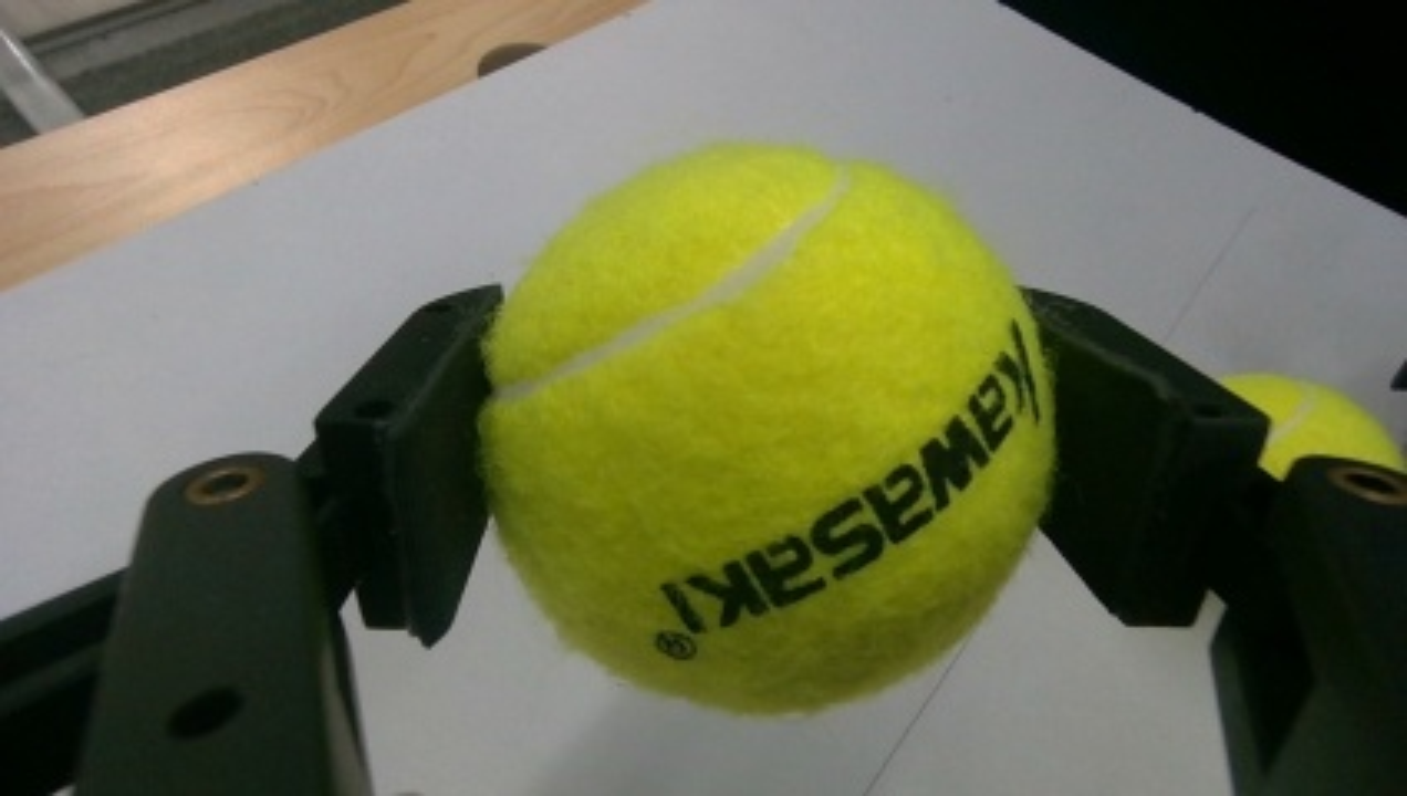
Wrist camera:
A gripper closing on the tennis ball seen at column 768, row 429 needs an opening of about 69 mm.
The tennis ball seen at column 768, row 429 lies at roughly 73 mm from the camera.
